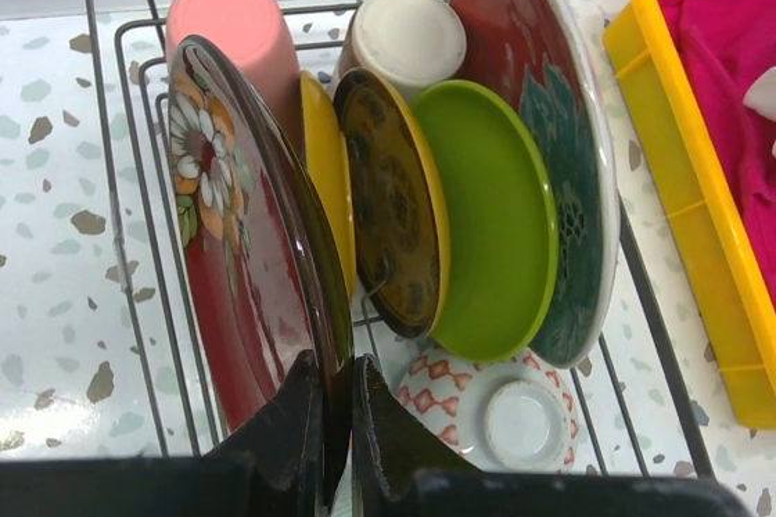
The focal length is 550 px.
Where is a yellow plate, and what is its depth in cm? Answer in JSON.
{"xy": [402, 223], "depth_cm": 31.3}
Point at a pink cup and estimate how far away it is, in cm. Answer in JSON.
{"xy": [232, 10], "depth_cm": 25.0}
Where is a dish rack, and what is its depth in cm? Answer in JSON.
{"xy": [164, 329], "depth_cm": 34.4}
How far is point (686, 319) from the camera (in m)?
0.427
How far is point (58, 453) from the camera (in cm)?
31.8
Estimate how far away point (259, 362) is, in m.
0.203
